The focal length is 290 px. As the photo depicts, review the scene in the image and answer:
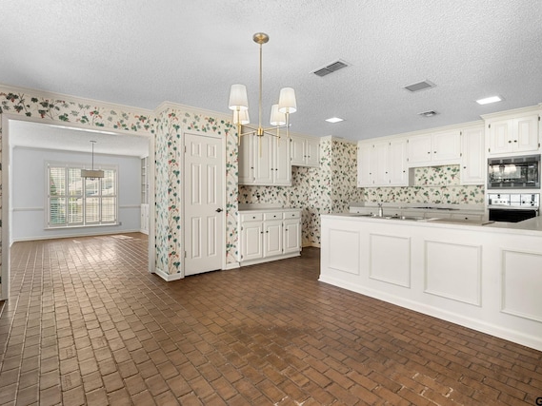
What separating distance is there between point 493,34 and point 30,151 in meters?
9.89

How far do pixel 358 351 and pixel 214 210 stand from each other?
307 cm

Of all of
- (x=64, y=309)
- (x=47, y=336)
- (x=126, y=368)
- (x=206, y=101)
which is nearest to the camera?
(x=126, y=368)

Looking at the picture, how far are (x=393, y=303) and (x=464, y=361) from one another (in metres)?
1.11

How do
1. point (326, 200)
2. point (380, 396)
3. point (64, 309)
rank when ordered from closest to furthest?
point (380, 396) → point (64, 309) → point (326, 200)

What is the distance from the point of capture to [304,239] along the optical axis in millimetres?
6830

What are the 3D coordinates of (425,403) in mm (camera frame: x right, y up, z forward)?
(901, -1173, 1686)

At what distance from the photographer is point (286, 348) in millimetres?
2328

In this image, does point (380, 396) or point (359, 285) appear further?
point (359, 285)

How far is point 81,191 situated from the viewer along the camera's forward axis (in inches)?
341

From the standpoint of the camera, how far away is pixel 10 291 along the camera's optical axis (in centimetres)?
374

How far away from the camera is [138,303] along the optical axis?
3.31 metres

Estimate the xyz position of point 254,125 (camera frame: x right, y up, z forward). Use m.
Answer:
(-0.29, 1.39, 5.27)

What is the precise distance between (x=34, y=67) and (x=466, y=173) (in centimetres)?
627

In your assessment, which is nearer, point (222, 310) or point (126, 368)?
point (126, 368)

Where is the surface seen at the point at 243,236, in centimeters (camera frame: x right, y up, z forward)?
(-46, -56, 495)

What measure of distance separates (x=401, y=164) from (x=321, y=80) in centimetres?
363

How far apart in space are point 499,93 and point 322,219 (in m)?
2.70

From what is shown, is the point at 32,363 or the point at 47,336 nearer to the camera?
the point at 32,363

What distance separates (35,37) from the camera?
7.89 ft

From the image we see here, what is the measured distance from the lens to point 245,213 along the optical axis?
16.3ft

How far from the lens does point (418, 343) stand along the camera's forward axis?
2.37 meters

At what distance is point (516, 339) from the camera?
2375mm
